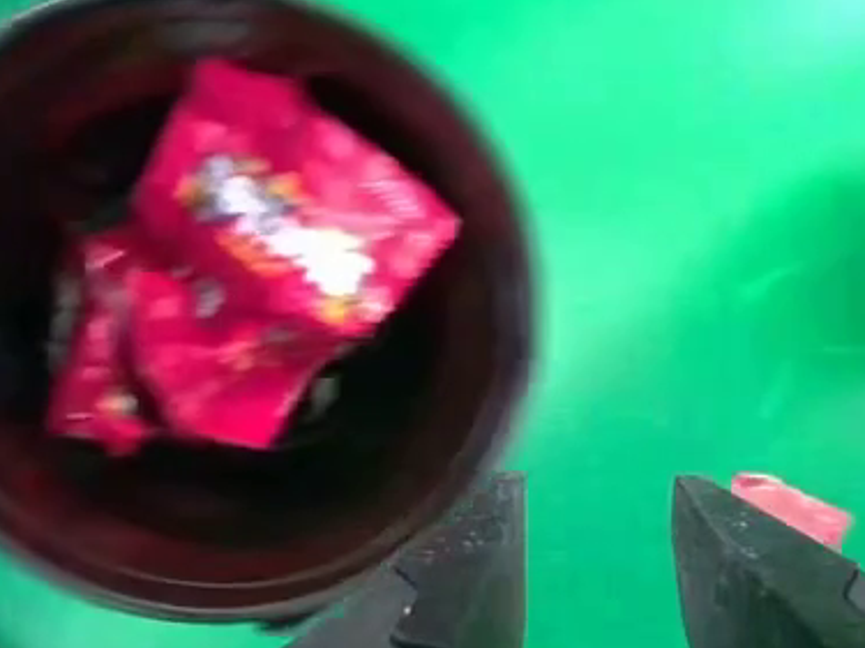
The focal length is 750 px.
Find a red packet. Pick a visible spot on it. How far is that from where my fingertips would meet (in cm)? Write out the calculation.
Where the fingertips would meet: pixel (604, 507), depth: about 11.0 cm
Red packet: pixel (280, 204), depth: about 22.1 cm
Ahead = object depth - fingertip depth = 22.1 - 11.0 = 11.1 cm
Right of the fingertips: about -8.6 cm
Down from the fingertips: about -7.0 cm
Straight-line distance = sqrt(ahead^2 + right^2 + down^2) = sqrt(11.1^2 + (-8.6)^2 + (-7.0)^2) = 15.7 cm
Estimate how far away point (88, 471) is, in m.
0.21
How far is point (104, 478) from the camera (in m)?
0.21
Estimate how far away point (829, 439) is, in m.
0.39
